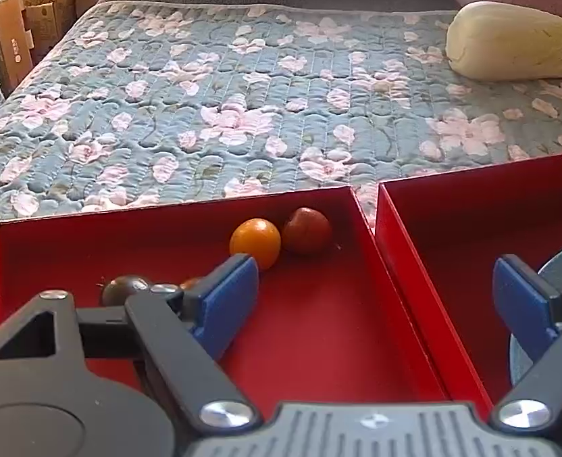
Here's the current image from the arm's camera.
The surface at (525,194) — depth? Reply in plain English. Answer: 289 millimetres.
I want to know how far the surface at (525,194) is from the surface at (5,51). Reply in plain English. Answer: I'd say 1571 millimetres.
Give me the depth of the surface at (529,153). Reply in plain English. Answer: I'd say 378 millimetres.
